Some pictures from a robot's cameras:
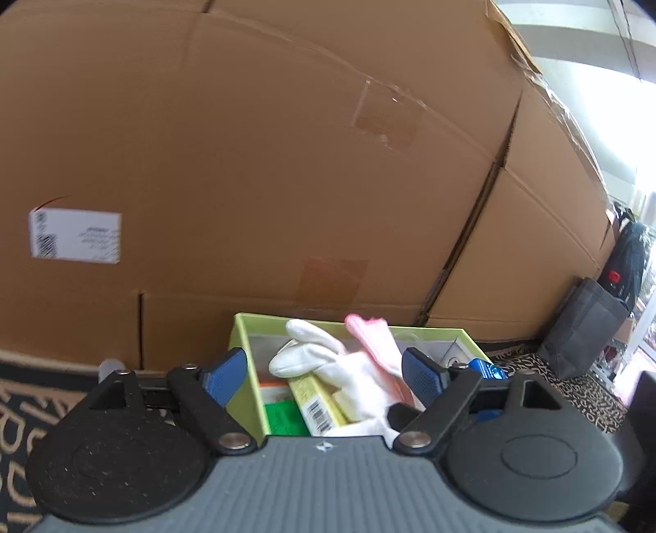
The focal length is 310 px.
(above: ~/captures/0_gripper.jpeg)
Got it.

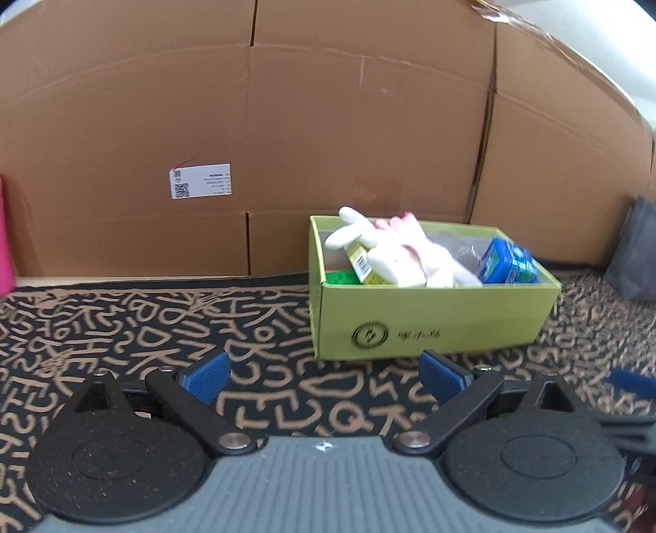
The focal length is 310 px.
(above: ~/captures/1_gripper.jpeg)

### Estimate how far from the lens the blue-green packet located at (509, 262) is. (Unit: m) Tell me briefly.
It's 0.300 m away.

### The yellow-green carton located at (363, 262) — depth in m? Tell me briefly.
About 0.311 m.

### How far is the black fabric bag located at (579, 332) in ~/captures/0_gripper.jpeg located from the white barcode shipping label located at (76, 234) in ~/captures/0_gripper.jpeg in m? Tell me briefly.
Somewhere around 0.896 m.

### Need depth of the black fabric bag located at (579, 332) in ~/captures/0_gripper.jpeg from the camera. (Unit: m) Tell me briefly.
That's 0.532 m.

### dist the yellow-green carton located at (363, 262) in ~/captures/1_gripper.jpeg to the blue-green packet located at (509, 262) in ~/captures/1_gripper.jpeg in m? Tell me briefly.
That's roughly 0.170 m.

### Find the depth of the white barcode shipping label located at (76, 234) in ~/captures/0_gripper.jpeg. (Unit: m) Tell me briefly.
Around 0.170 m.

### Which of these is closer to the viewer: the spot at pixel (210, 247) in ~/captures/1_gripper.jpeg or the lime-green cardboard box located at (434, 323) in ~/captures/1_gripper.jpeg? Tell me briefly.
The lime-green cardboard box located at (434, 323) in ~/captures/1_gripper.jpeg is nearer.

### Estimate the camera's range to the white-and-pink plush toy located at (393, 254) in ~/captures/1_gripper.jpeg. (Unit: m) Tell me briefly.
It's 0.295 m away.

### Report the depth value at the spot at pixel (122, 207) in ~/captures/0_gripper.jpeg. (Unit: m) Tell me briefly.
Somewhere near 0.179 m.

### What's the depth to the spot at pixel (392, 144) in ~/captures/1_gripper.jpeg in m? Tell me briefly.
Roughly 0.371 m from the viewpoint.

